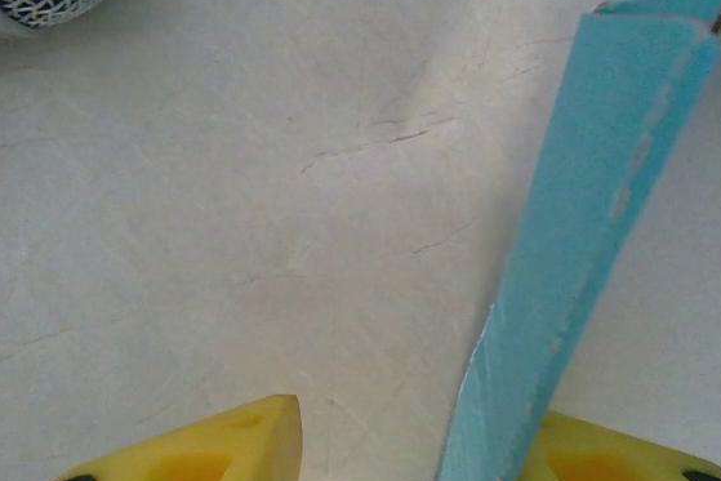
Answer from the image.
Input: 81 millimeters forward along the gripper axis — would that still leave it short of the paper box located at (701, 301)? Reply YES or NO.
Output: NO
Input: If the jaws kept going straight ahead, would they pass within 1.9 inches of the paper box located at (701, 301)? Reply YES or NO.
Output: NO
